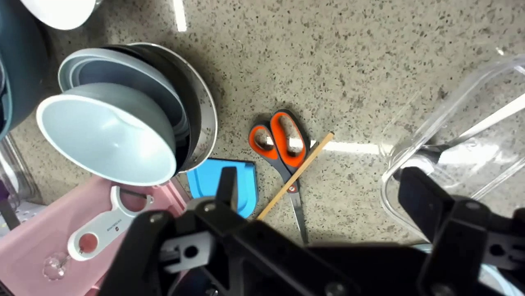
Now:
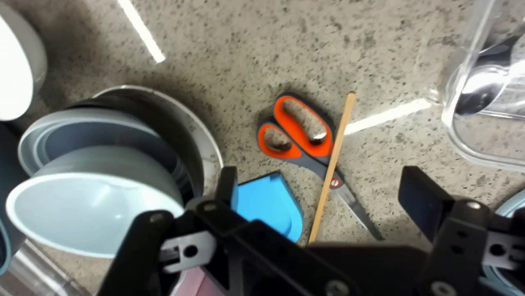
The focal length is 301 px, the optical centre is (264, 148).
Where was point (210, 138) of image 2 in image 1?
[215, 116]
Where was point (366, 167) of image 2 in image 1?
[318, 187]
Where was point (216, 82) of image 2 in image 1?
[237, 76]
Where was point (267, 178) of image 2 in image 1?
[243, 164]
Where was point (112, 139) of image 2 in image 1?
[140, 87]
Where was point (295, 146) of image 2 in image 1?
[275, 151]
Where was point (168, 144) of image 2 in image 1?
[185, 112]
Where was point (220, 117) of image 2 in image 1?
[228, 103]
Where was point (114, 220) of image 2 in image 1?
[110, 145]
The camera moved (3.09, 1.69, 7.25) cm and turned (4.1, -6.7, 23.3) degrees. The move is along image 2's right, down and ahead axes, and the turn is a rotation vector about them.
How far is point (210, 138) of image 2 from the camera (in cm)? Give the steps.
Same point in image 1: (215, 116)
Lens distortion: small
With the camera's turn undone = (215, 116) rotated by (-4.1, 6.7, -23.3) degrees = (246, 152)
Shift in x = 246 - 210 = 36 px
Pixels from centre = 246 - 264 = -18 px
Depth = (focal length * move right - pixels from centre * move ahead) / shift = (301 * 3.09 - (-18) * 7.25) / 36 = (930.09 - (-130.5)) / 36 = 1060.59 / 36 = 29.5 cm
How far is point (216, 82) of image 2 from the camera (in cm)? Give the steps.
Same point in image 1: (237, 76)
Lens distortion: small
With the camera's turn undone = (237, 76) rotated by (-4.1, 6.7, -23.3) degrees = (250, 108)
Shift in x = 250 - 216 = 34 px
Pixels from centre = 250 - 264 = -14 px
Depth = (focal length * move right - pixels from centre * move ahead) / shift = (301 * 3.09 - (-14) * 7.25) / 34 = (930.09 - (-101.5)) / 34 = 1031.59 / 34 = 30.3 cm
